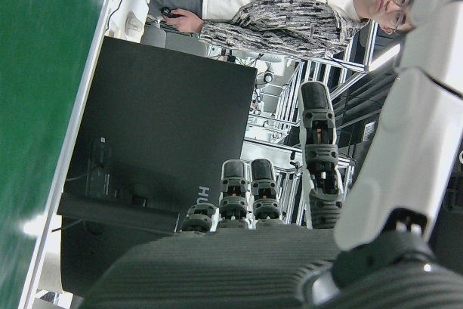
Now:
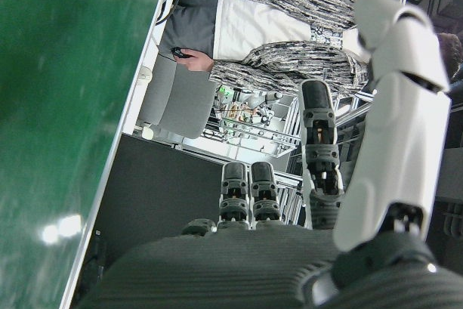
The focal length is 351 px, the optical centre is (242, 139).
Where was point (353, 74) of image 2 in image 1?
[339, 29]
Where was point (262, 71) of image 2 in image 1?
[251, 30]
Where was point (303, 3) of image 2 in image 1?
out of view
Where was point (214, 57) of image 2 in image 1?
[204, 17]
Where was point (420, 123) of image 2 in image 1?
moved
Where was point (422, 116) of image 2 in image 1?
moved
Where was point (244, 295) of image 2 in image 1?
on the gripper
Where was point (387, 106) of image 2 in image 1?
moved
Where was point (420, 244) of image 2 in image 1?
on the gripper
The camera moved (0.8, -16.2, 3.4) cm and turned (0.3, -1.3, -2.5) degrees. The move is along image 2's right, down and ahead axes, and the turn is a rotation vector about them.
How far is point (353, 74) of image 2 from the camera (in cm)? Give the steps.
Match in image 1: (339, 29)
Lens distortion: small
Without the rotation = (339, 29) rotated by (-0.3, 1.3, 2.5) degrees = (352, 35)
Disparity in y = 35 − 74 = -39 px
Pixels from centre = 35 − 139 = -104 px
Depth = (focal length × move down − pixels from centre × move ahead) / disparity = (351 × (-16.2) − (-104) × 3.4) / (-39) = (-5686.2 − (-353.6)) / (-39) = -5332.6 / (-39) = 136.7 cm
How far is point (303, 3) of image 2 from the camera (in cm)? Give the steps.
Match in image 1: out of view, so can't triangulate
Depth by eye ≈ 125.5 cm
